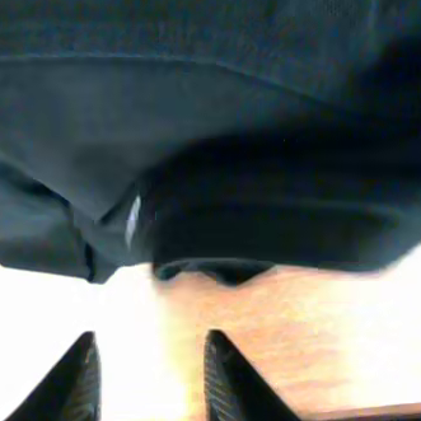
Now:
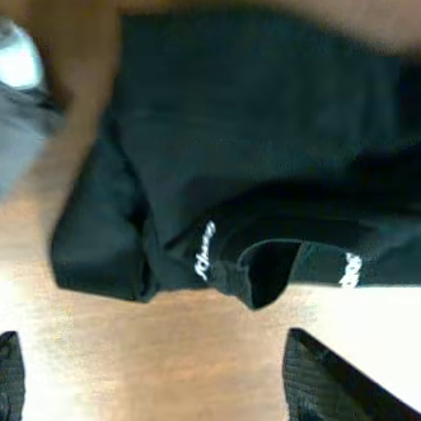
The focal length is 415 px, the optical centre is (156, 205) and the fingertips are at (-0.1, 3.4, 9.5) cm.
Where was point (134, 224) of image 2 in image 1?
[49, 196]
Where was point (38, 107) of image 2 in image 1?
out of view
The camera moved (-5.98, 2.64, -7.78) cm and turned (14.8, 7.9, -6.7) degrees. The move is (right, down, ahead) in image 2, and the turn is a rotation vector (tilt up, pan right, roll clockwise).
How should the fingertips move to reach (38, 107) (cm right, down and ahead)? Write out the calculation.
Match in image 1: out of view, so can't triangulate
Estimated depth ≈ 23.4 cm
Right of the camera = (x − centre x) × depth ÷ focal length = (38 − 156) × 23.4 ÷ 415 = -6.7 cm
Down from the camera = (y − centre y) × depth ÷ focal length = (107 − 205) × 23.4 ÷ 415 = -5.5 cm
From the fingertips = (right, down, depth) − fingertips = (-6.7, -5.5, 23.4) − (-0.1, 3.4, 9.5) = (-6.6, -8.9, 13.9) cm
Is that point where the fingertips would close? no
